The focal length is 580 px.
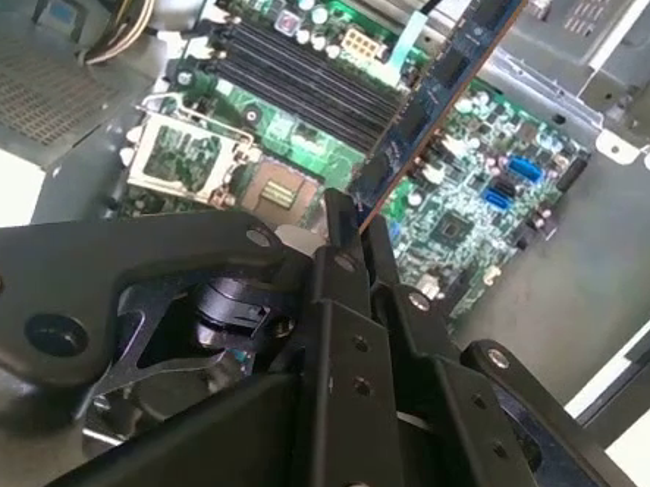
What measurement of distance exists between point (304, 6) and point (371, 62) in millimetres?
47

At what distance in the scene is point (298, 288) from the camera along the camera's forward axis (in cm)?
11.9

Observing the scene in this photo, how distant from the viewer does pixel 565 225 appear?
1.159ft

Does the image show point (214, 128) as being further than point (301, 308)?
Yes

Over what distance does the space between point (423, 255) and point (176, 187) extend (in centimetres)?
16.5

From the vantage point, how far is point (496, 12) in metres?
0.134

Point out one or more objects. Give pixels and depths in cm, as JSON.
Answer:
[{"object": "ram", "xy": [461, 49], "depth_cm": 14.1}]

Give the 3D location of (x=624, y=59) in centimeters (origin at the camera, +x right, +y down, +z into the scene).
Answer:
(17.8, -11.0, 34.2)

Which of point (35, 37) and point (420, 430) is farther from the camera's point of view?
point (35, 37)

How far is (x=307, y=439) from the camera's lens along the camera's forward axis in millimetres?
71

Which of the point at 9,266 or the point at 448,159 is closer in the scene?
the point at 9,266

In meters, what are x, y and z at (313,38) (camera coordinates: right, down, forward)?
(-0.006, -0.110, 0.313)

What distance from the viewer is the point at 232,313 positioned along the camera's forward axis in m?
0.110

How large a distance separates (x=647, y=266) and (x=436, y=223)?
0.131 m

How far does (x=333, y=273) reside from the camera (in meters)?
0.120

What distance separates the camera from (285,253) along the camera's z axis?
0.122 meters

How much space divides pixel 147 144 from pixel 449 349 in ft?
0.861

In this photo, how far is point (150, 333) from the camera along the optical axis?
0.096 m
